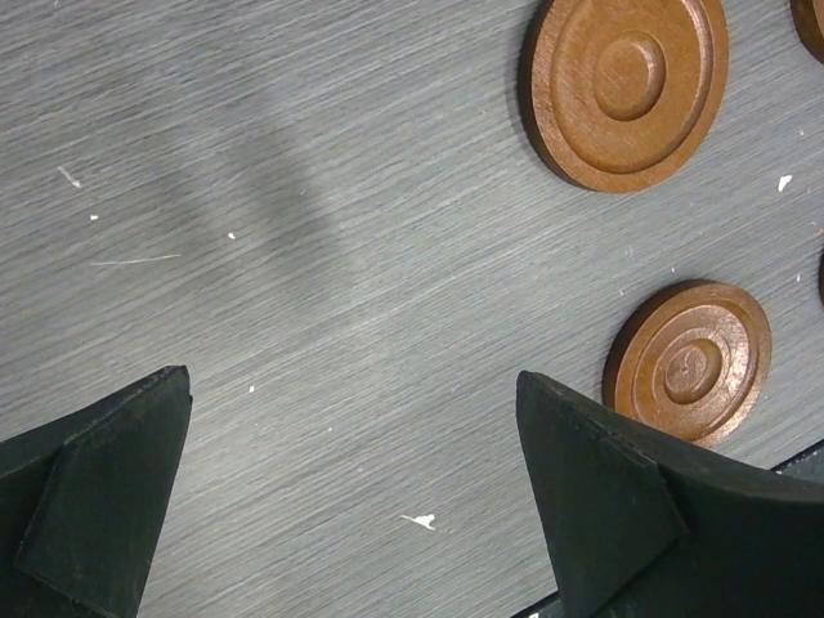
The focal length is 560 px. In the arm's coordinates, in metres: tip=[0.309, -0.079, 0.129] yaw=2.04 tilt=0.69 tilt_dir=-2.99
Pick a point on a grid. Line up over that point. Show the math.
Grid: pixel (627, 88)
Spot straight below the gripper: (292, 297)
Offset right in the picture: about 0.162 m
Offset up in the picture: about 0.097 m
Picture right, in the arm's axes = (cos(yaw), sin(yaw)) = (cos(2.04), sin(2.04)) = (-0.452, 0.892)
Picture up, in the arm's axes = (-sin(yaw), cos(yaw)) = (-0.892, -0.452)
Move = offset right * picture right + offset up * picture up = 0.162 * (-0.452, 0.892) + 0.097 * (-0.892, -0.452) = (-0.160, 0.101) m
Target = tip + move = (0.309, -0.079) + (-0.160, 0.101) = (0.149, 0.022) m
Distance to move = sqrt((-0.160)^2 + 0.101^2) = 0.189 m
Lined up before the move (within 0.02 m)? 0.189 >= 0.02, so no
